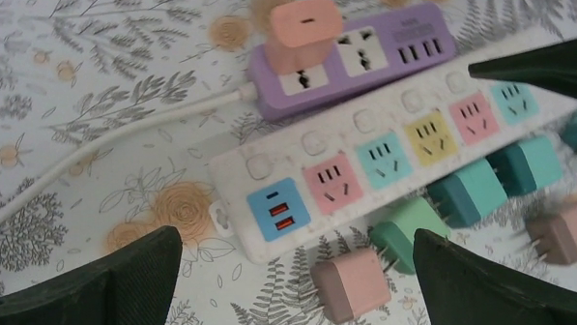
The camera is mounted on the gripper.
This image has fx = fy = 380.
In the camera's view, which way would the white socket strip at 392,157 need to slide to line up with the peach-pink plug at 305,20: right or left?
1: left 2: right

1

Suppose a detector swapped the horizontal pixel positions of the peach-pink plug at 305,20 and the white socket strip at 392,157, with x growing rightward. Would the x-value it gives the peach-pink plug at 305,20 be too small or too large?
1: too large 2: too small

1

